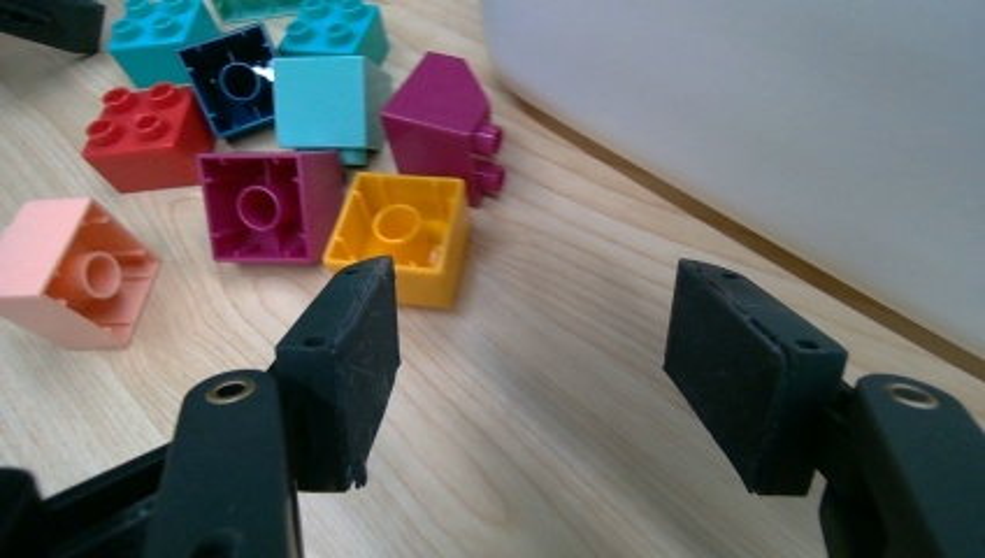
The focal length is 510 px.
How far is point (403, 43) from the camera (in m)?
0.22
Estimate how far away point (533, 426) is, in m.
0.13
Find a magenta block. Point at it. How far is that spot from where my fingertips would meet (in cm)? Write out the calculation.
Where the fingertips would meet: pixel (531, 308), depth ≈ 11.2 cm
Magenta block: pixel (442, 133), depth ≈ 14.2 cm
Ahead = object depth - fingertip depth = 14.2 - 11.2 = 3.0 cm
Right of the fingertips ≈ -2.3 cm
Down from the fingertips ≈ -4.7 cm
Distance = √(ahead² + right² + down²) = √(3.0² + (-2.3)² + (-4.7)²) = 6.0 cm
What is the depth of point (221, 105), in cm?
18.6
